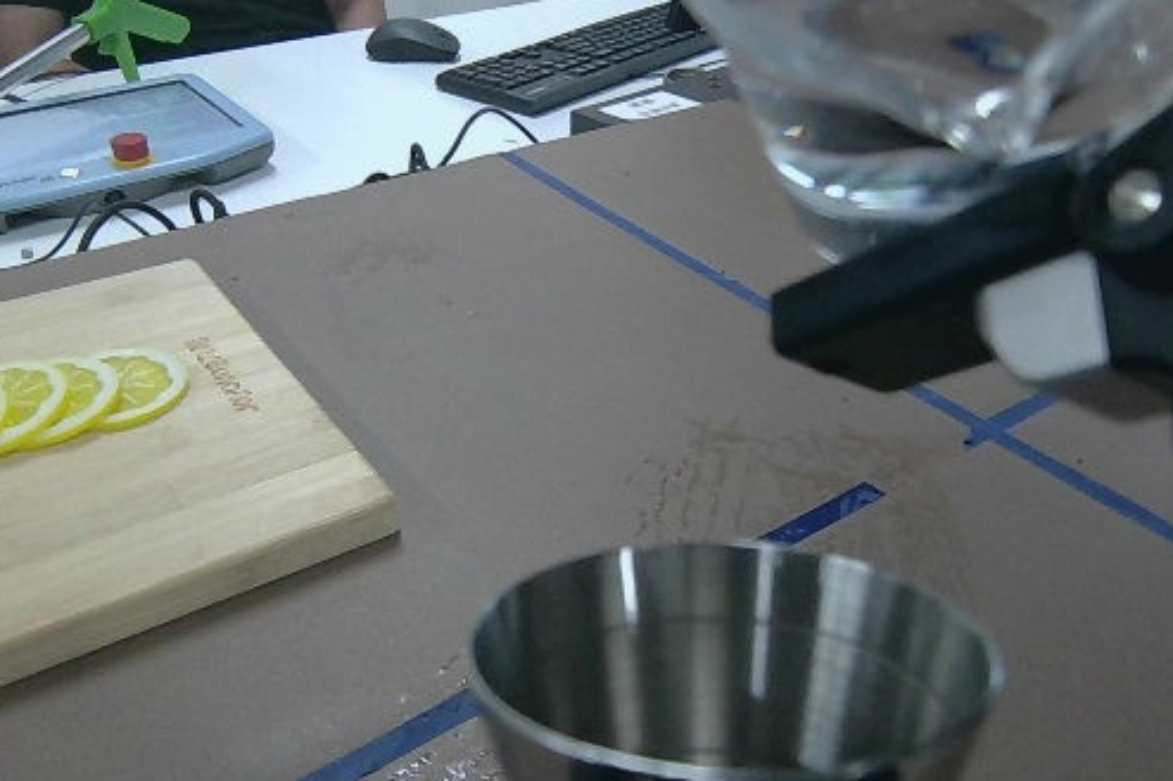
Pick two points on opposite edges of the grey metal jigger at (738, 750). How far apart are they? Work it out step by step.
Actual size: about 3.9 cm
Edge pixels: (497, 750), (967, 750)
Size in the image = 967 - 497 = 470 px
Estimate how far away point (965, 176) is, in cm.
10.8
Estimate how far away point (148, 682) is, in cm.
34.9
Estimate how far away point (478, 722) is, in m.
0.34
